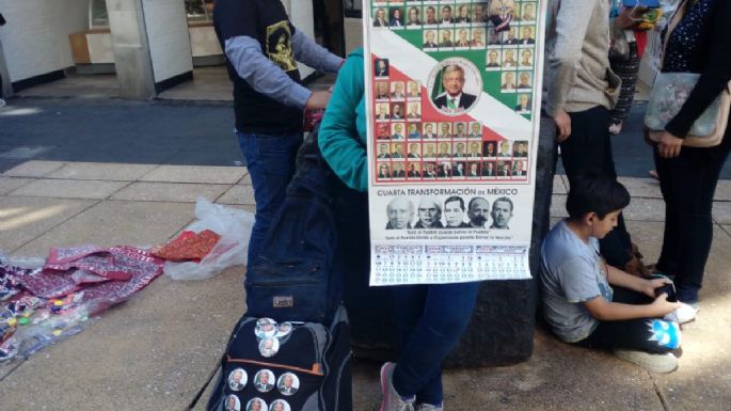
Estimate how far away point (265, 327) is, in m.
1.925
